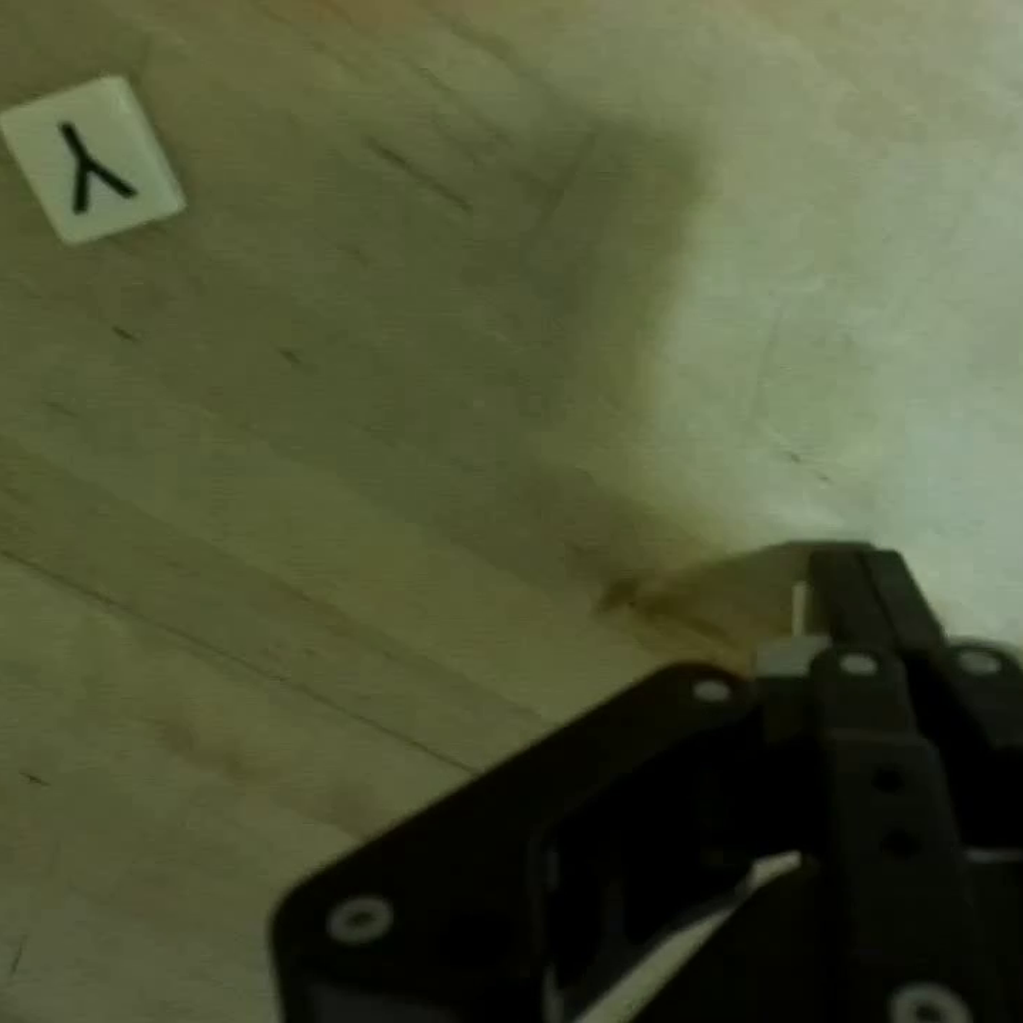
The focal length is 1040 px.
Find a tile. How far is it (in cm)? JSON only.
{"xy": [77, 132], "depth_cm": 14.2}
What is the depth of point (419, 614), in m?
0.181
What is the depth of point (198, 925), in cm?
21.9
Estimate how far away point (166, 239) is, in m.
0.152
